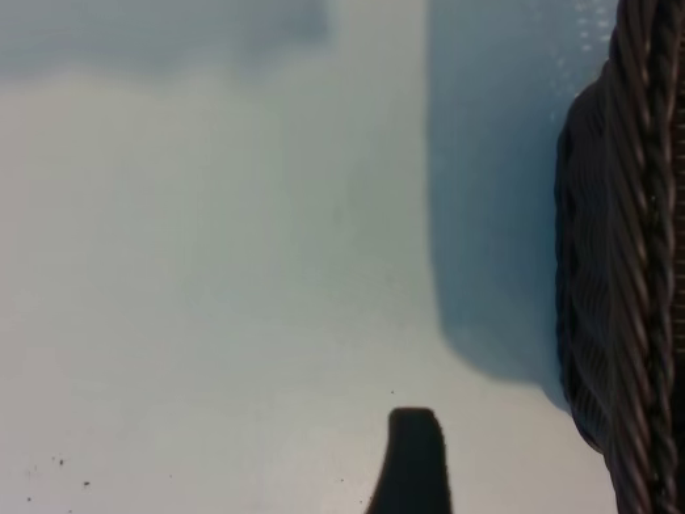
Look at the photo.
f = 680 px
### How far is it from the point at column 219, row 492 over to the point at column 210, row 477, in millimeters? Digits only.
7

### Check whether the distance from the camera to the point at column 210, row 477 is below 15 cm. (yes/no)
no

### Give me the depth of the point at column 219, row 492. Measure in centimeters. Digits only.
28.6

